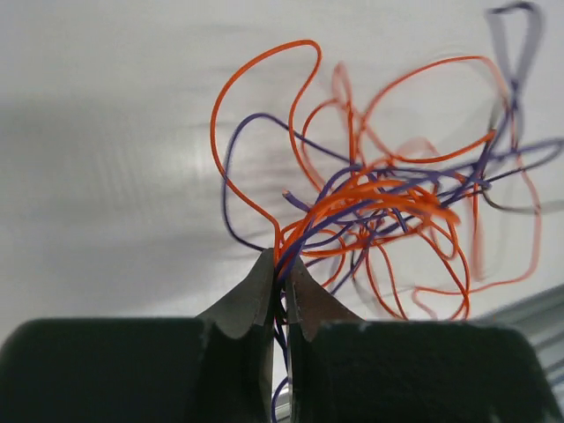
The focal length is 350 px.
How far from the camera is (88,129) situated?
0.512 feet

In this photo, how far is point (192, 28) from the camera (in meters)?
0.166

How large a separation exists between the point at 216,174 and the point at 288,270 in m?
0.082

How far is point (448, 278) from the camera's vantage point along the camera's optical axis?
0.251 m

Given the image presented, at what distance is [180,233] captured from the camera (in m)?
0.177

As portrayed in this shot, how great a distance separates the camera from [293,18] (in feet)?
0.598

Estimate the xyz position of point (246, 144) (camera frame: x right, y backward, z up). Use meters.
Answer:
(-0.013, -0.182, 0.040)

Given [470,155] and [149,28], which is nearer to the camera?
[149,28]

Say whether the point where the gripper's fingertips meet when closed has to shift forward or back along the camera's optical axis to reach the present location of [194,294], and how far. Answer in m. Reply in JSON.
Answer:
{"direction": "forward", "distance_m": 0.035}

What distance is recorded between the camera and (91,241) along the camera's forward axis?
163mm

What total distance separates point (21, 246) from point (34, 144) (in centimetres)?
4.5

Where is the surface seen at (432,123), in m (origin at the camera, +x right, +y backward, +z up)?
(0.109, -0.226, 0.064)

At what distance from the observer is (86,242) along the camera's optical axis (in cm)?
16.3

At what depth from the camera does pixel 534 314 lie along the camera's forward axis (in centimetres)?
30.0

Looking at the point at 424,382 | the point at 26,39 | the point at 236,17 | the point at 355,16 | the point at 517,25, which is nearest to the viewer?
the point at 424,382

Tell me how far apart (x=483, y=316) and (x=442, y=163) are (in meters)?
0.135

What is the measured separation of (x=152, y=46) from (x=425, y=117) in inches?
6.67

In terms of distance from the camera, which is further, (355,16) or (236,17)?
(355,16)

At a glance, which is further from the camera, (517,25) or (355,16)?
(517,25)

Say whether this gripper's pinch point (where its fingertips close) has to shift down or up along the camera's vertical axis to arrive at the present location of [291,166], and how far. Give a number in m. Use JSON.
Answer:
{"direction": "up", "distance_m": 0.047}

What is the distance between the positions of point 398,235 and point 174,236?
0.143 meters

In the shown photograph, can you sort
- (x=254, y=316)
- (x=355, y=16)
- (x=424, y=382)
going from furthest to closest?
(x=355, y=16) > (x=254, y=316) > (x=424, y=382)

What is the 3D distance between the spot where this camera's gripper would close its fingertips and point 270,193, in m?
0.052

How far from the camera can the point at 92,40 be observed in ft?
0.499

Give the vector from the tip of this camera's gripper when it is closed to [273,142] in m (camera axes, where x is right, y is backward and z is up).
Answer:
(0.004, -0.038, 0.059)

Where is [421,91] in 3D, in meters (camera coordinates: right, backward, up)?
(0.099, -0.219, 0.083)
